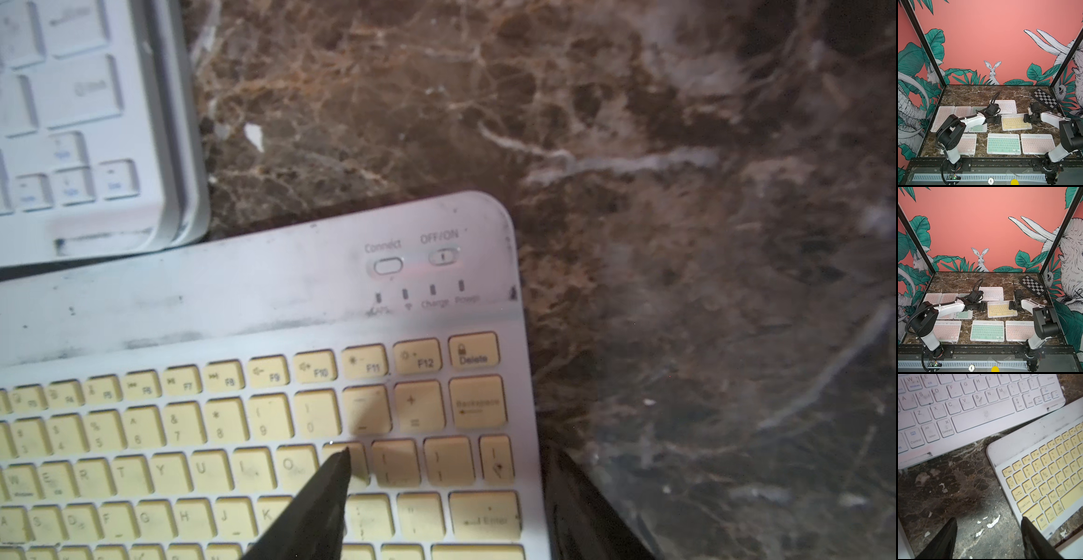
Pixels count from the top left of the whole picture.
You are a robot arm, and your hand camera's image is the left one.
The yellow keypad seen at x=194, y=437 lies to the gripper's left.
Only counting the approach direction, the yellow keypad seen at x=194, y=437 is forward of the fingertip plane by 1.1 cm.
